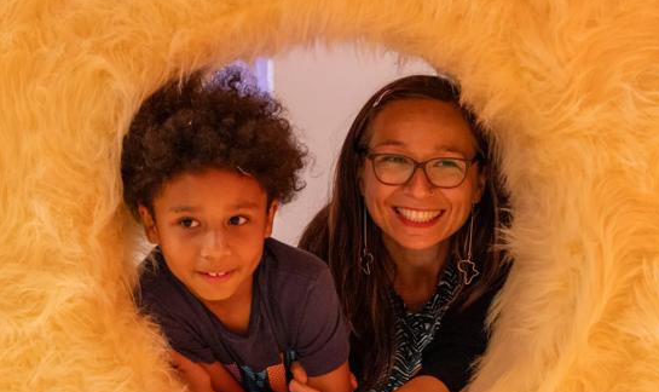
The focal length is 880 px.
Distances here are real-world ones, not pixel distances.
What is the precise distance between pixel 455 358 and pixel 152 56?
527 mm

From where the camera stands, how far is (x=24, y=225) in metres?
0.87

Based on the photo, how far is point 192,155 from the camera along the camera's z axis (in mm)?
1024

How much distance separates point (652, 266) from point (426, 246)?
375 mm

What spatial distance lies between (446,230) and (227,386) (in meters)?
0.35

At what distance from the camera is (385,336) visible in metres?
1.26

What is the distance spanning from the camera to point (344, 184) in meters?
1.30

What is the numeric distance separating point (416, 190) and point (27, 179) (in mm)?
466

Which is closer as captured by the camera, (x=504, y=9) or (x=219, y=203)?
(x=504, y=9)

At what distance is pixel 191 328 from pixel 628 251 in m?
0.56

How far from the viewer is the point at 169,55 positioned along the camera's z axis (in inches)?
35.0

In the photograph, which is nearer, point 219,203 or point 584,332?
point 584,332

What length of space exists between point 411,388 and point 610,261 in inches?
12.7

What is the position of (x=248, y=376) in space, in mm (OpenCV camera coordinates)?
(-107, 238, 1159)

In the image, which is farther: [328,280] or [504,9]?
[328,280]

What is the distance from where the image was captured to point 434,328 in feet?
3.95

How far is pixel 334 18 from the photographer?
0.88 m

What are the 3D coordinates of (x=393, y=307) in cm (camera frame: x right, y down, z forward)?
(9, 16, 127)

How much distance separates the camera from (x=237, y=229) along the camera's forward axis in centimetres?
106

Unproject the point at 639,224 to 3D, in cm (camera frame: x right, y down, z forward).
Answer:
(30, 3, 82)

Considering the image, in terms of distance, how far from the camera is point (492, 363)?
991 mm
